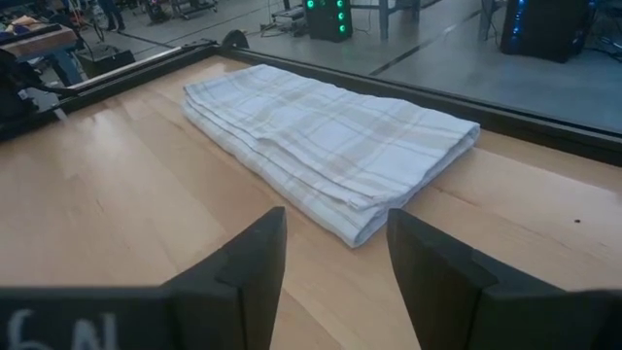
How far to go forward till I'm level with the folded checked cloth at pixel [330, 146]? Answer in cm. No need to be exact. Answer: 19
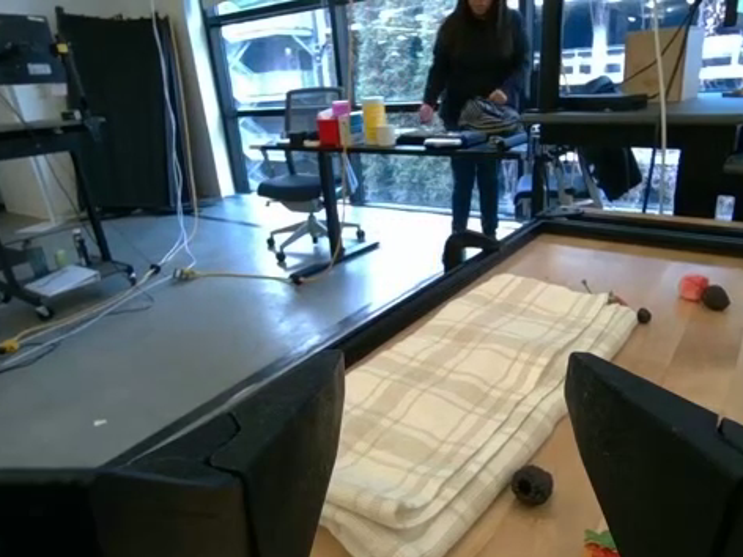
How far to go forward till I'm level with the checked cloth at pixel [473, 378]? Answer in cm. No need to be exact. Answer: 23
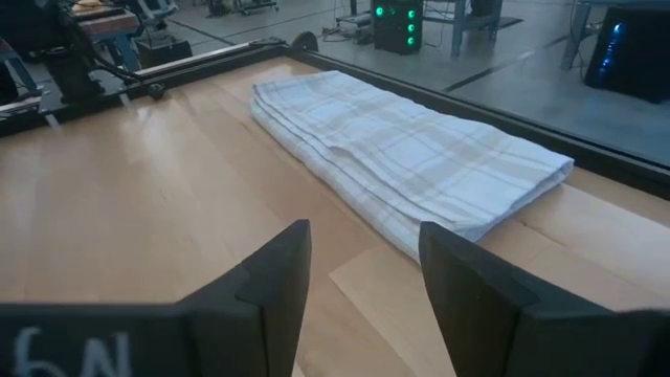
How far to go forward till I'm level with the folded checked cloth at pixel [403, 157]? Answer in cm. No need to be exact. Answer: 20
